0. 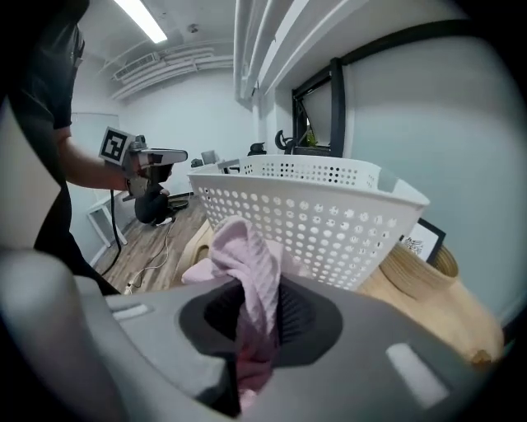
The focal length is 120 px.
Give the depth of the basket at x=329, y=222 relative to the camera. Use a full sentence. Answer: Relative to the camera, the basket at x=329, y=222 sits at a depth of 0.12 m.
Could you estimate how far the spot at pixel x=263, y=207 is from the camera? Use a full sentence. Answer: Looking through the camera, the spot at pixel x=263, y=207 is about 0.15 m away.
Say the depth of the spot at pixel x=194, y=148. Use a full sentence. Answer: The estimated depth of the spot at pixel x=194, y=148 from the camera is 2.42 m.
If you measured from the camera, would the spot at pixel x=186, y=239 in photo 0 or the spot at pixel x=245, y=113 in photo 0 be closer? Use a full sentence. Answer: Of the spot at pixel x=186, y=239 in photo 0 and the spot at pixel x=245, y=113 in photo 0, the lower depth value goes to the spot at pixel x=186, y=239 in photo 0.
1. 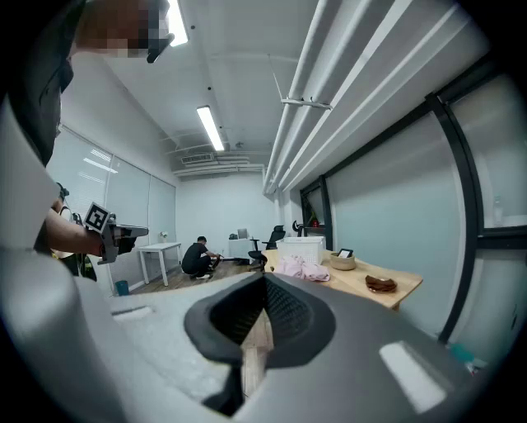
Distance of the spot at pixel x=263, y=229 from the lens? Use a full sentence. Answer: In camera coordinates, the spot at pixel x=263, y=229 has a depth of 3.84 m.
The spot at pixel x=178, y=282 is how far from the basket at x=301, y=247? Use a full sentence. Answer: In the real scene, the basket at x=301, y=247 and the spot at pixel x=178, y=282 are separated by 2.73 m, point to point.
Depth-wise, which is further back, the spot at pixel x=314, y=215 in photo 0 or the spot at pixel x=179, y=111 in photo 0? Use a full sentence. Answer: In terms of distance to the camera, between the spot at pixel x=314, y=215 in photo 0 and the spot at pixel x=179, y=111 in photo 0 the larger belongs to the spot at pixel x=179, y=111 in photo 0.
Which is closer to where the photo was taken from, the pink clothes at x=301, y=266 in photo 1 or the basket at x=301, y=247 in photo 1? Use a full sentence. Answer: Of the pink clothes at x=301, y=266 in photo 1 and the basket at x=301, y=247 in photo 1, nearest the camera position is the pink clothes.
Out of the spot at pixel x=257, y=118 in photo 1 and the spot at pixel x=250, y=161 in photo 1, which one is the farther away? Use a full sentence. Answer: Given the spot at pixel x=257, y=118 in photo 1 and the spot at pixel x=250, y=161 in photo 1, the farther one from the lens is the spot at pixel x=250, y=161 in photo 1.
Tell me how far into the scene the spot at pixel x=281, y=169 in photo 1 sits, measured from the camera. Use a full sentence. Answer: The distance from the camera to the spot at pixel x=281, y=169 in photo 1 is 2.10 m.
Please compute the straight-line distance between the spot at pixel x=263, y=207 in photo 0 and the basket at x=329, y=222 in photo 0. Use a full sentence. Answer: Going straight from the spot at pixel x=263, y=207 in photo 0 to the basket at x=329, y=222 in photo 0 covers 0.08 m.
